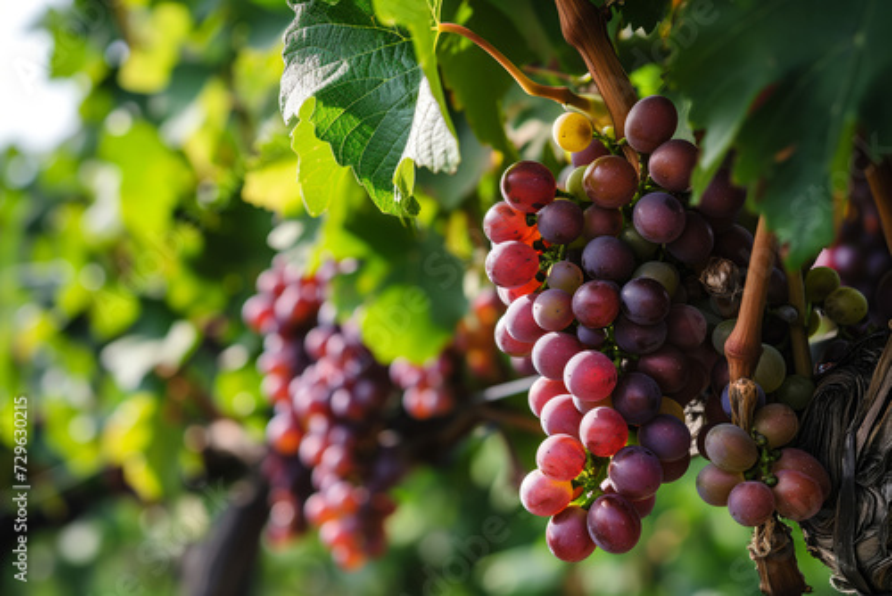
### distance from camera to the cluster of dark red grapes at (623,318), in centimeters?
About 36.8 centimeters.

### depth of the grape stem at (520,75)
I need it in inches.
About 15.6 inches.

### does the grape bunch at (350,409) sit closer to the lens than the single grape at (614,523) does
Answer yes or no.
No.

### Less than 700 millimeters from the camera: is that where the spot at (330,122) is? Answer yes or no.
Yes.

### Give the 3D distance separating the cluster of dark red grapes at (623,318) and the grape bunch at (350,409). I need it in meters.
About 0.351 meters.

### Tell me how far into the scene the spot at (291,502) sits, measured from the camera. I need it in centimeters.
About 81.9 centimeters.

